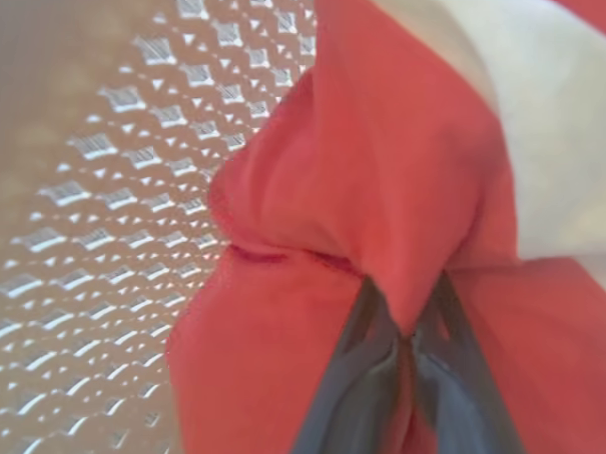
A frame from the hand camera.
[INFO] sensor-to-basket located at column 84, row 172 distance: 13 cm
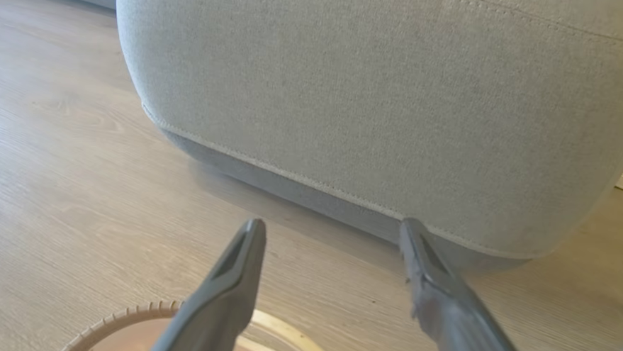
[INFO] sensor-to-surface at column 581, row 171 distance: 27 cm
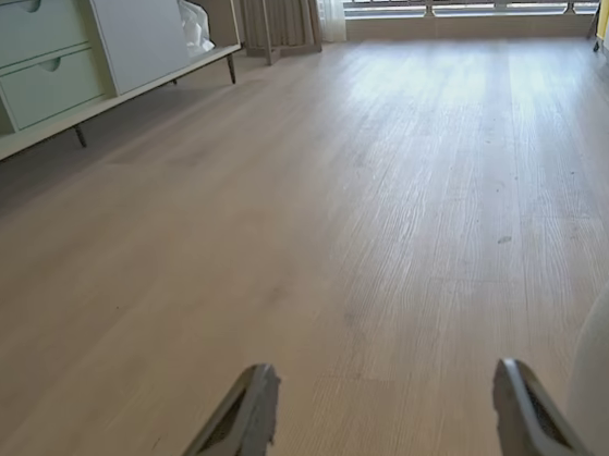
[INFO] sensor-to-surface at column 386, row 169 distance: 148 cm
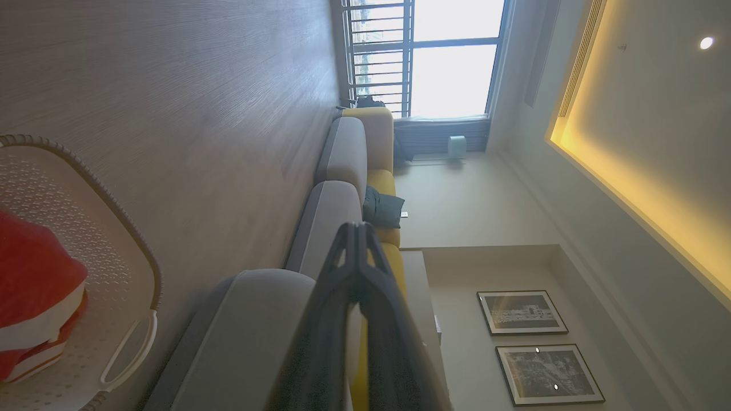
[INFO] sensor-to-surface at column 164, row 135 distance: 63 cm
